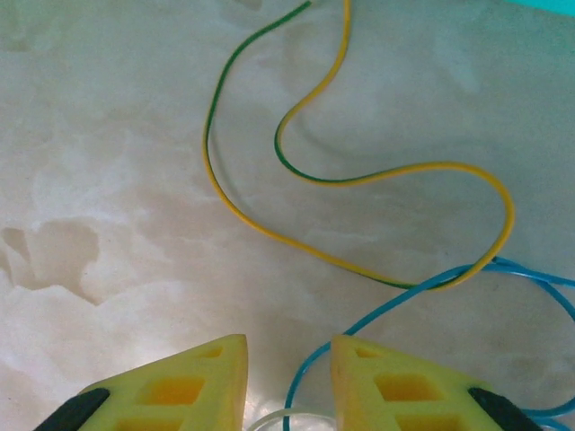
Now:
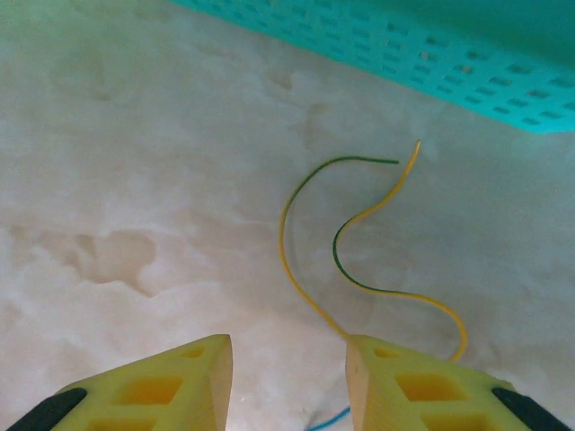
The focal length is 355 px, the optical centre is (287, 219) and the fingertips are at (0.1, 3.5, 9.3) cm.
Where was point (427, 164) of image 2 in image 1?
[460, 96]
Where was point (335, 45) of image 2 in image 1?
out of view
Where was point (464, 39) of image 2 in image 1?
out of view
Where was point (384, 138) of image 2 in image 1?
[397, 65]
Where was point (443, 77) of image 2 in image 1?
out of view
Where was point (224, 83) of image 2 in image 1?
[169, 9]
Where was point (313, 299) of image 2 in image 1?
[307, 300]
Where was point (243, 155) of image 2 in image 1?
[201, 107]
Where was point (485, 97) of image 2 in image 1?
out of view
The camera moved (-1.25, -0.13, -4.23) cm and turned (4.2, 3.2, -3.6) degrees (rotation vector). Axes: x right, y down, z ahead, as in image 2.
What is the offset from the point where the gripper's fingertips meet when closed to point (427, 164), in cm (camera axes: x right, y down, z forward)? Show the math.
Same point in image 1: (460, 96)
Lens distortion: small
Without the rotation = (460, 96) rotated by (-4.2, -3.2, 3.6) degrees = (439, 137)
Shift in y = 137 - 164 = -27 px
Pixels from centre = 137 - 219 = -82 px
Depth = (focal length × move down - pixels from centre × move ahead) / shift = (355 × (-0.13) - (-82) × (-4.23)) / (-27) = (-46.15 - 346.86) / (-27) = -393.01 / (-27) = 14.6 cm
Right of the camera = (x - centre x) × depth / focal length = (427 - 287) × 14.6 / 355 = 5.8 cm
Down from the camera = (y - centre y) × depth / focal length = (164 - 219) × 14.6 / 355 = -2.3 cm
From the fingertips = (right, down, depth) - fingertips = (5.8, -2.3, 14.6) - (0.1, 3.5, 9.3) = (5.7, -5.8, 5.3) cm
Between the fingers? no
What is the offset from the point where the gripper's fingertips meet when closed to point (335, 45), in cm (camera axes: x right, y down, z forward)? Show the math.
Same point in image 1: out of view, so can't triangulate
Estimated depth ≈ 12.9 cm
Right of the camera = (x - centre x) × depth / focal length = (335 - 287) × 12.9 / 355 = 1.7 cm
Down from the camera = (y - centre y) × depth / focal length = (45 - 219) × 12.9 / 355 = -6.3 cm
From the fingertips = (right, down, depth) - fingertips = (1.7, -6.3, 12.9) - (0.1, 3.5, 9.3) = (1.6, -9.8, 3.6) cm
Between the fingers? no
